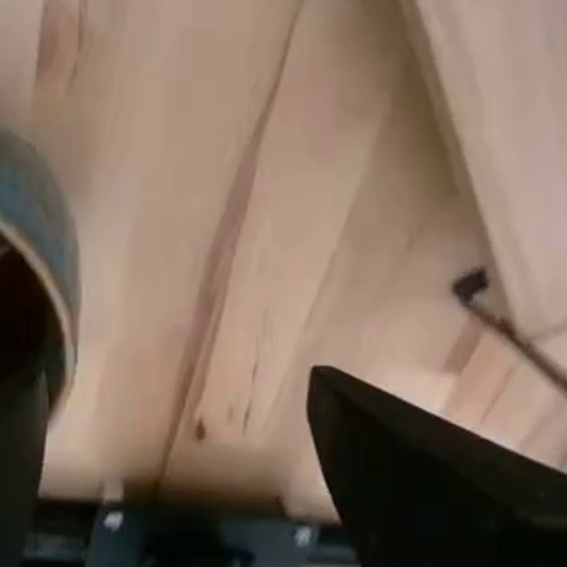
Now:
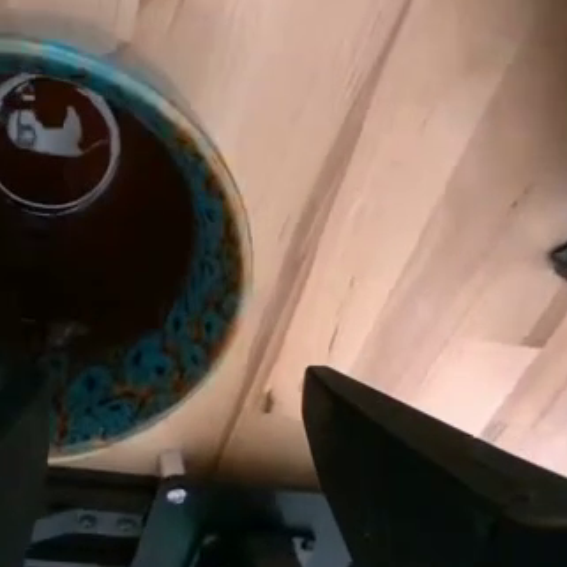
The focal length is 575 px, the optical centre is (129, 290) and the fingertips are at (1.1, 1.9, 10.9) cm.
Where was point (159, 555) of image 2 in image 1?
out of view
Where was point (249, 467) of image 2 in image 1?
[188, 492]
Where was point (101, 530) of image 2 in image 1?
[45, 554]
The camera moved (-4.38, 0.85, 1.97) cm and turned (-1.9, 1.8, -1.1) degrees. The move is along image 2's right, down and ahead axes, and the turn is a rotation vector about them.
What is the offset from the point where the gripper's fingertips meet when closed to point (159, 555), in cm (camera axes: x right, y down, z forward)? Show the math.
Match in image 1: out of view, so can't triangulate
Estimated depth ≈ 31.2 cm
Right of the camera = (x − centre x) × depth / focal length = (159 − 129) × 31.2 / 575 = 1.6 cm
Down from the camera = (y − centre y) × depth / focal length = (555 − 290) × 31.2 / 575 = 14.4 cm
From the fingertips = (right, down, depth) − fingertips = (1.6, 14.4, 31.2) − (1.1, 1.9, 10.9) = (0.5, 12.5, 20.3) cm
Between the fingers? no
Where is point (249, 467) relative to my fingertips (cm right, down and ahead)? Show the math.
Match in image 1: (188, 492)
Lens distortion: small
Without the rotation = (188, 492) rotated by (1.9, -1.8, 1.1) degrees = (166, 471)
Parallax in x = 166 − 249 = -83 px
Pixels from centre = 166 − 129 = 37 px
Depth = (focal length × move right − pixels from centre × move ahead) / parallax = (575 × (-4.38) − 37 × 1.97) / (-83) = (-2518.5 − 72.89) / (-83) = -2591.39 / (-83) = 31.2 cm
Right of the camera = (x − centre x) × depth / focal length = (249 − 129) × 31.2 / 575 = 6.5 cm
Down from the camera = (y − centre y) × depth / focal length = (467 − 290) × 31.2 / 575 = 9.6 cm
From the fingertips = (right, down, depth) − fingertips = (6.5, 9.6, 31.2) − (1.1, 1.9, 10.9) = (5.4, 7.7, 20.3) cm
Between the fingers? no
